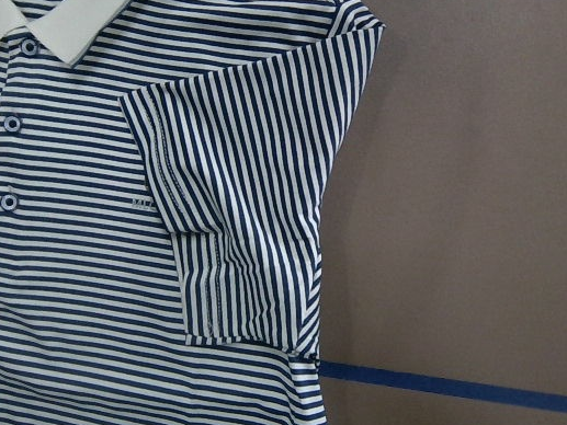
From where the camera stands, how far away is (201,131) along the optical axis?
0.312 meters

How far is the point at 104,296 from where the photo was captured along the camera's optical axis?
322mm

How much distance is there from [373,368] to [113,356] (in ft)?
0.522

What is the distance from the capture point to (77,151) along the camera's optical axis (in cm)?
32.2

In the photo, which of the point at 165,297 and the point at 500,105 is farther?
the point at 165,297

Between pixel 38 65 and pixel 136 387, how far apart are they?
0.210 metres

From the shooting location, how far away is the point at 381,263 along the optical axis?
302mm

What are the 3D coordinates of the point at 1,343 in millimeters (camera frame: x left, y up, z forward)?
(177, -82, 331)

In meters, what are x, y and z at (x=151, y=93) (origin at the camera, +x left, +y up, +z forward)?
(0.081, 0.074, 0.316)

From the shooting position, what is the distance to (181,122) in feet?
1.019

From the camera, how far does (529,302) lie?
0.290 metres

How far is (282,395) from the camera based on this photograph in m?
0.303

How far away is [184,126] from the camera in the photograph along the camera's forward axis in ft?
1.017

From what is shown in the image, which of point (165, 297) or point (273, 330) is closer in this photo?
point (273, 330)

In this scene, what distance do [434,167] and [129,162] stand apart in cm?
18.6

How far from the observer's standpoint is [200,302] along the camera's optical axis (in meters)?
0.310

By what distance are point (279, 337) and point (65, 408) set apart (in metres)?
0.148

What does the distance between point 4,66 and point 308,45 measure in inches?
7.70

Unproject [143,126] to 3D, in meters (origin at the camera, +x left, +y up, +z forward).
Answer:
(0.087, 0.053, 0.317)

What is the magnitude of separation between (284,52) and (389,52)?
6.3 centimetres
